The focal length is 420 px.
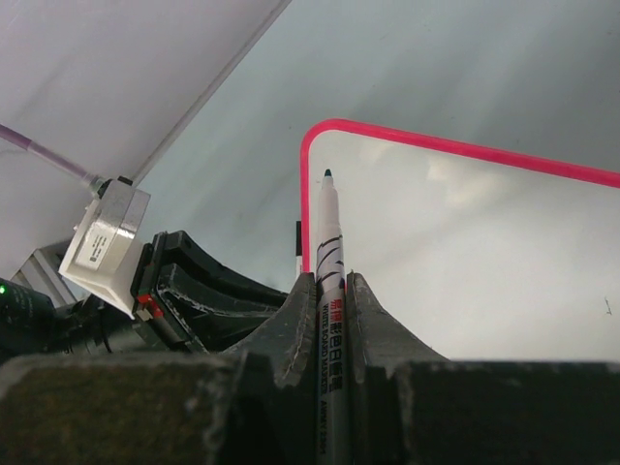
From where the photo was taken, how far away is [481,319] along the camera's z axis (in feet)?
0.869

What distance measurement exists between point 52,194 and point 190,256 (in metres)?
0.418

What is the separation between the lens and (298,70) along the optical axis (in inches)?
22.17

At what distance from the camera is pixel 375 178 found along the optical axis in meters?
0.244

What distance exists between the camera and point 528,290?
237 mm

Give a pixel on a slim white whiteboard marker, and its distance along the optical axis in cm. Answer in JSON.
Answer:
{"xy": [326, 218], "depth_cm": 14.0}

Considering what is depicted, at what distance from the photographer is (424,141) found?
0.217 m

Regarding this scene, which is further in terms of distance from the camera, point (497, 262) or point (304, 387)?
point (497, 262)

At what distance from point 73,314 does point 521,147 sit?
0.434 meters

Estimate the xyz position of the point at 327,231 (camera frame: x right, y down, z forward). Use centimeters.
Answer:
(0.6, -0.1, 13.6)

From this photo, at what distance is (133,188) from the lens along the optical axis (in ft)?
0.857

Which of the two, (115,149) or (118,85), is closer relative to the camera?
(118,85)

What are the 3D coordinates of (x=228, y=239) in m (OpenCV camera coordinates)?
(-0.101, 0.009, 0.528)

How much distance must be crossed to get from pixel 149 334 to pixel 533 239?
23.8 centimetres

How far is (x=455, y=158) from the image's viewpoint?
213mm

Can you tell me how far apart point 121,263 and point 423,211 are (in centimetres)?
18.5

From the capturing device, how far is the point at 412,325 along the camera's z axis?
30.0 centimetres

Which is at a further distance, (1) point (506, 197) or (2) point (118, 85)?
(2) point (118, 85)
